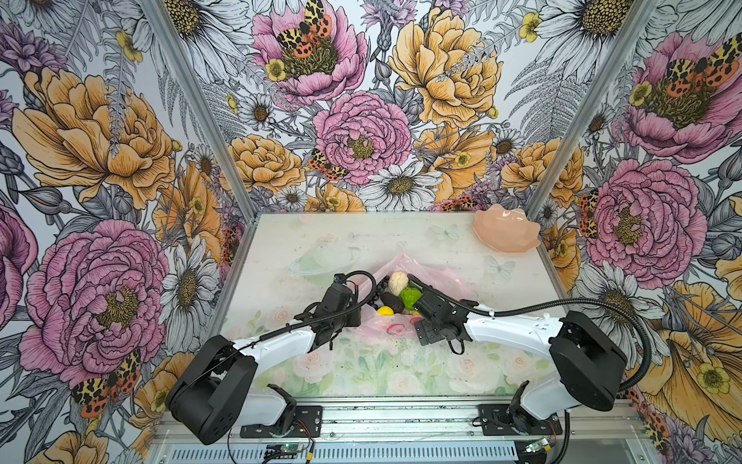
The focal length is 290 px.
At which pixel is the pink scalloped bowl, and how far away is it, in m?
(506, 231), 1.138 m
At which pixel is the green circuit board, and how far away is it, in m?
(289, 447), 0.722 m
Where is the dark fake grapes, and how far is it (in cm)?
(376, 292), 95.7 cm
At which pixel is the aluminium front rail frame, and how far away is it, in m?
(346, 421), 0.769 m
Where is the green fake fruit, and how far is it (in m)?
(408, 295), 0.916 m
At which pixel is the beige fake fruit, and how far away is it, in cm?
(396, 282), 95.9 cm
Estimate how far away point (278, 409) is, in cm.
62.6
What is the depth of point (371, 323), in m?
0.858
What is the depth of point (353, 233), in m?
1.176
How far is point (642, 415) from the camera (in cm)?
75.4
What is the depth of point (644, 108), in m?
0.745
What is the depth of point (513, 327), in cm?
53.1
